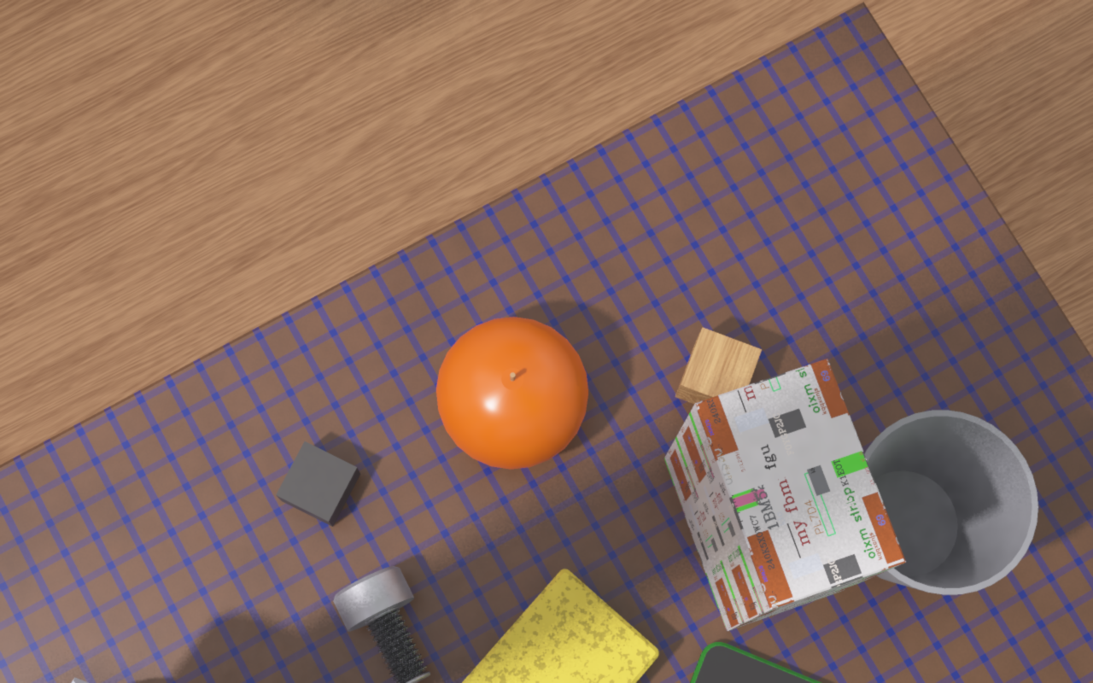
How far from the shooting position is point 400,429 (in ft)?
3.16

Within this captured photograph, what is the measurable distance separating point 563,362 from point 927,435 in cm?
18.8

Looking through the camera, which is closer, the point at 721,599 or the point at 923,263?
the point at 721,599

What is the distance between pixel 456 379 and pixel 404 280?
9.8 cm

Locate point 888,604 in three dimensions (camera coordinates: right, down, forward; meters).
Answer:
(0.182, 0.139, 0.949)

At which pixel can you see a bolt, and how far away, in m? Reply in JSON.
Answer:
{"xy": [382, 620], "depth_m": 0.916}

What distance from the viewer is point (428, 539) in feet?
3.12

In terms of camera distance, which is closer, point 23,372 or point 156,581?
point 156,581

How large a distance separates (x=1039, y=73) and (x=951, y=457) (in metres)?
1.21

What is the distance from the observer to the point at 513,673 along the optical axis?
2.981 feet

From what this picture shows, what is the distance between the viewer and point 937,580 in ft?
2.99

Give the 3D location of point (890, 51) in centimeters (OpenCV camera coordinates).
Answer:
(19.6, -16.5, 101.7)

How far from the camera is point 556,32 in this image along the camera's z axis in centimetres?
202.0

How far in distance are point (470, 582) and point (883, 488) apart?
0.742 feet

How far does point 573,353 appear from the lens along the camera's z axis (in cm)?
92.0

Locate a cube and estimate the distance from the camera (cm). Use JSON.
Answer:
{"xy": [716, 367], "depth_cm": 94.1}

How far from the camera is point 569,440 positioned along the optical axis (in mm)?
924

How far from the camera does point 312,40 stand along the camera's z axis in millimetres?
2012

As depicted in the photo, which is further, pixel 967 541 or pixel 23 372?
pixel 23 372
